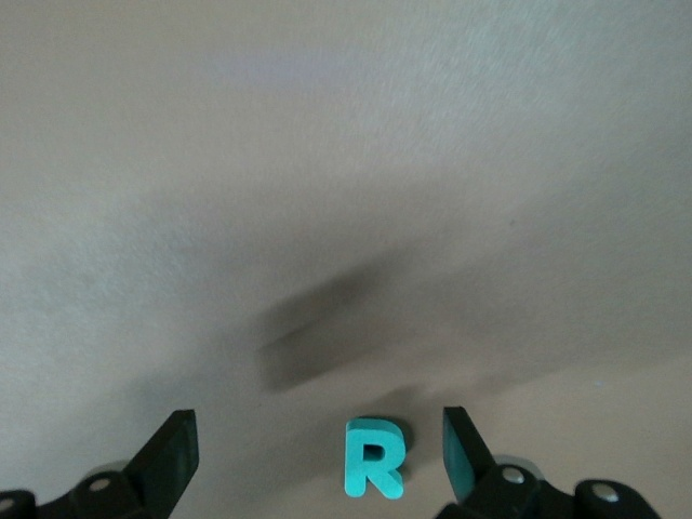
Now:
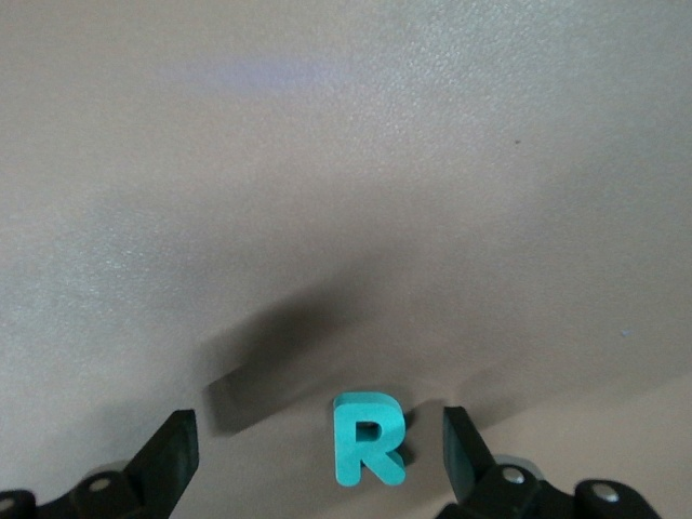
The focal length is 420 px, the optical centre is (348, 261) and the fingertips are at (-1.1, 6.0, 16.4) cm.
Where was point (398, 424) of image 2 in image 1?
[399, 448]
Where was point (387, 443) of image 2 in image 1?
[389, 464]
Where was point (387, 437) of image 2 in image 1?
[389, 458]
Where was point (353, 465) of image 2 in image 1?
[359, 480]
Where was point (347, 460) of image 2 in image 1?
[355, 475]
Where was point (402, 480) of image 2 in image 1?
[401, 495]
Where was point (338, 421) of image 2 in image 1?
[349, 442]
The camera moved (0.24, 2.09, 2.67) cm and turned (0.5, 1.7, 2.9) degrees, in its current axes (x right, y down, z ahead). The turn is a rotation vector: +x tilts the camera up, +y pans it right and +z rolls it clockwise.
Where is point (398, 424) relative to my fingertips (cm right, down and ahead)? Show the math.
Same point in image 1: (399, 448)
Lens distortion: small
Without the rotation = (399, 448) rotated by (-0.5, -1.7, -2.9) degrees = (396, 449)
Shift in y = 449 − 424 = 25 px
Pixels from centre = 449 − 261 = 188 px
Depth = (focal length × move down − pixels from centre × move ahead) / shift = (420 × 2.09 − 188 × 2.67) / 25 = (877.8 − 501.96) / 25 = 375.84 / 25 = 15.0 cm
Right of the camera = (x − centre x) × depth / focal length = (398 − 348) × 15.0 / 420 = 1.8 cm
Down from the camera = (y − centre y) × depth / focal length = (424 − 261) × 15.0 / 420 = 5.8 cm
From the fingertips = (right, down, depth) − fingertips = (1.8, 5.8, 15.0) − (-1.1, 6.0, 16.4) = (2.9, -0.2, -1.4) cm
Between the fingers? maybe
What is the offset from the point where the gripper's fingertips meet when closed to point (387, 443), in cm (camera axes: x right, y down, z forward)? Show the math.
Same point in image 1: (389, 464)
Lens distortion: small
Without the rotation = (389, 464) rotated by (-0.5, -1.7, -2.9) degrees = (387, 466)
Shift in y = 466 − 443 = 23 px
Pixels from centre = 466 − 261 = 205 px
Depth = (focal length × move down − pixels from centre × move ahead) / shift = (420 × 2.09 − 205 × 2.67) / 23 = (877.8 − 547.35) / 23 = 330.45 / 23 = 14.4 cm
Right of the camera = (x − centre x) × depth / focal length = (387 − 348) × 14.4 / 420 = 1.3 cm
Down from the camera = (y − centre y) × depth / focal length = (443 − 261) × 14.4 / 420 = 6.2 cm
From the fingertips = (right, down, depth) − fingertips = (1.3, 6.2, 14.4) − (-1.1, 6.0, 16.4) = (2.4, 0.2, -2.0) cm
Between the fingers? maybe
